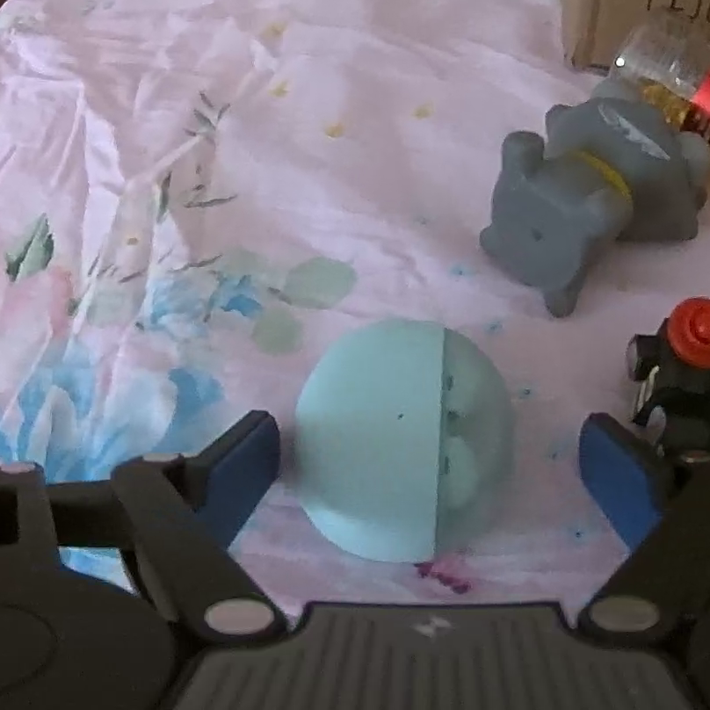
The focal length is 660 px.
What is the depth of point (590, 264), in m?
0.170
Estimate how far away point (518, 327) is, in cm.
18.1
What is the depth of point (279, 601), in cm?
13.2
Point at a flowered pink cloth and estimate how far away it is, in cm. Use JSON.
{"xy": [106, 136], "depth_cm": 22.2}
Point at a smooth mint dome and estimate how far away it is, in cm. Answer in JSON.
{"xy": [407, 439], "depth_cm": 13.8}
